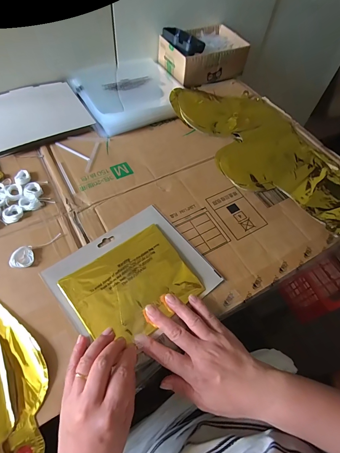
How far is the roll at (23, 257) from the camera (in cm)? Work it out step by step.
Edges: (8, 260), (34, 260)
True size ~ 3.6 cm
Apparent size = 34 - 8 = 26 px
Focal length ~ 260 px
Distance = focal length * true size / apparent size = 260 * 3.6 / 26 = 36.0 cm
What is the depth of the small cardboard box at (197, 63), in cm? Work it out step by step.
Edges: (157, 61), (250, 46)
True size ~ 23.6 cm
Apparent size = sqrt((250 - 157)**2 + (61 - 46)**2) = 94 px
Distance = focal length * true size / apparent size = 260 * 23.6 / 94 = 65.3 cm
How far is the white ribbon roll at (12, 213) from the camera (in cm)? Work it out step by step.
Edges: (1, 214), (23, 214)
True size ~ 3.4 cm
Apparent size = 23 - 1 = 22 px
Distance = focal length * true size / apparent size = 260 * 3.4 / 22 = 40.2 cm
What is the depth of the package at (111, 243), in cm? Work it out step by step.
Edges: (68, 317), (191, 244)
True size ~ 20.1 cm
Apparent size = sqrt((191 - 68)**2 + (317 - 244)**2) = 143 px
Distance = focal length * true size / apparent size = 260 * 20.1 / 143 = 36.5 cm
